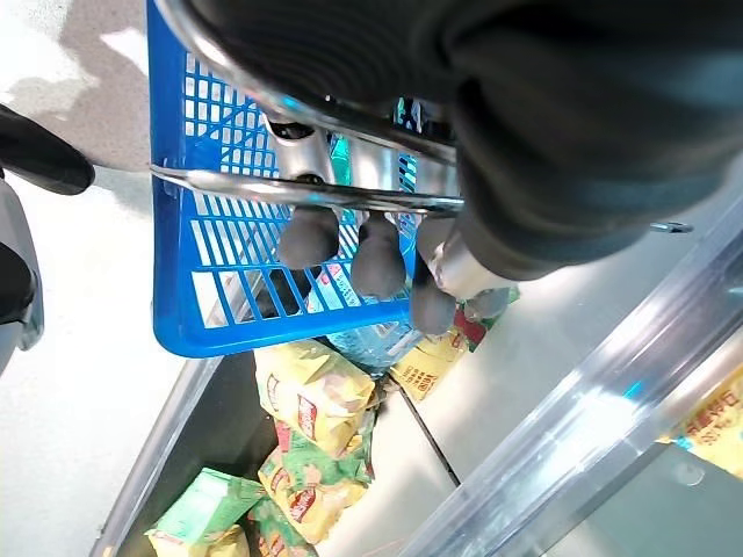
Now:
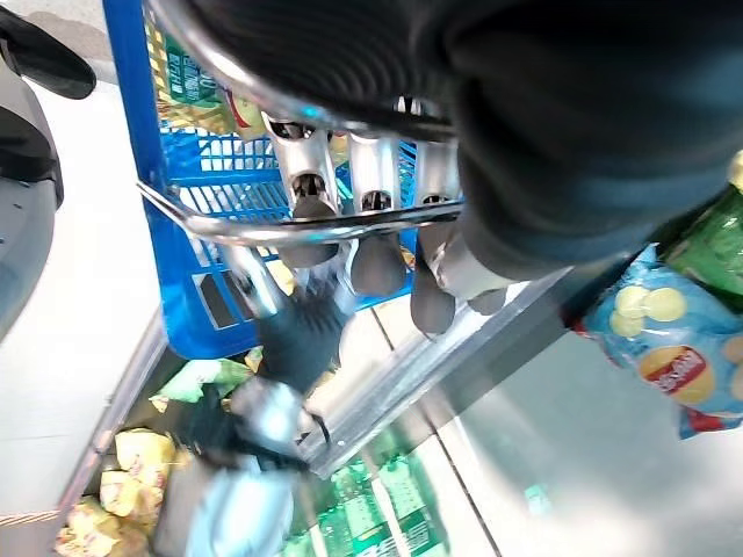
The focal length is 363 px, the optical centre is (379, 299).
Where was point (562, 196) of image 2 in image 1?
on the gripper
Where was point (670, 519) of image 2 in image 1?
out of view
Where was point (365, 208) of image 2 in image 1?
moved
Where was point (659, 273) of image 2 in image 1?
out of view
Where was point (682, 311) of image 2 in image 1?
out of view
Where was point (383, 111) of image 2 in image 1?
on the gripper
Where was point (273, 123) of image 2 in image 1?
on the gripper
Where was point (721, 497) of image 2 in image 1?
out of view
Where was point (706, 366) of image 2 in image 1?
out of view
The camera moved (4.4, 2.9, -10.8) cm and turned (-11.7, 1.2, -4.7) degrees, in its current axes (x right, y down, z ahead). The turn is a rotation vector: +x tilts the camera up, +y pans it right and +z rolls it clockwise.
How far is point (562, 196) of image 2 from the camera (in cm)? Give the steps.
In image 1: it moves with the camera, so can't triangulate
Depth ≈ 5.7 cm
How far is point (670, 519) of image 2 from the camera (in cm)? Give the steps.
In image 1: out of view, so can't triangulate
Depth ≈ 41.9 cm
